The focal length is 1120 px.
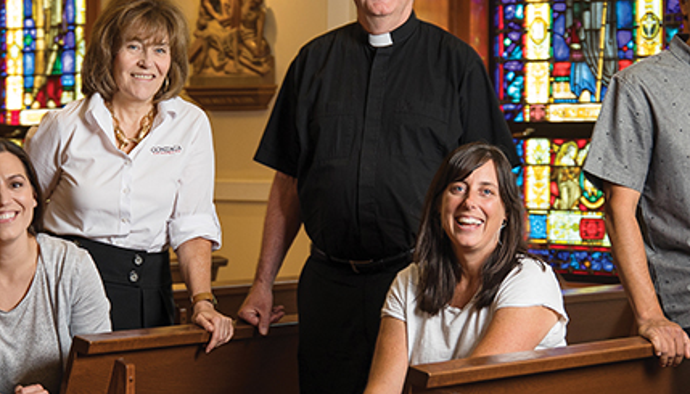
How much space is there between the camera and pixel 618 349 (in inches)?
84.5

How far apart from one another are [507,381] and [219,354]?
0.85m

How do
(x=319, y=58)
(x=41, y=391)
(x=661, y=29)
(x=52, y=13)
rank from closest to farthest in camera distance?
(x=41, y=391), (x=319, y=58), (x=661, y=29), (x=52, y=13)

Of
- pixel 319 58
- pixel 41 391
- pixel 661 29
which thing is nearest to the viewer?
pixel 41 391

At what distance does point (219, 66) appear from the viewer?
231 inches

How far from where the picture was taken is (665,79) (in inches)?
94.8

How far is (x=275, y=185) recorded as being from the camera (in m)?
2.83

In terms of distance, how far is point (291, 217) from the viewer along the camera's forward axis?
9.25 ft

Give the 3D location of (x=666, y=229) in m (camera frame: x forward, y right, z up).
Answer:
(2.40, 0.69, -0.07)

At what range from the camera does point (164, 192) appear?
8.71 ft

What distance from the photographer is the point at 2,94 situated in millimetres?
7552

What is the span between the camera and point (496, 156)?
237 centimetres

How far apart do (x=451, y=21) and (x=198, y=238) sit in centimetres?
336

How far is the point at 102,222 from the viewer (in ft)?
8.52

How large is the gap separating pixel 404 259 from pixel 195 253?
51 centimetres

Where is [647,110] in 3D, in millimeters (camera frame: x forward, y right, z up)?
(2399, 651, 187)

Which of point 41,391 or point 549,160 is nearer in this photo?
point 41,391

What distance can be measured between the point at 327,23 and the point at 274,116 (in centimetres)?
283

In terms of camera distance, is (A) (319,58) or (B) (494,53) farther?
(B) (494,53)

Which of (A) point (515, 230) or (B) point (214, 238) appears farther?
(B) point (214, 238)

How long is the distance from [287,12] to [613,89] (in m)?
3.44

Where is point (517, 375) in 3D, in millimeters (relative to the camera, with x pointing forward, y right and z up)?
(1976, 304, -315)

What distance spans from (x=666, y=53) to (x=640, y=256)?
1.54 feet
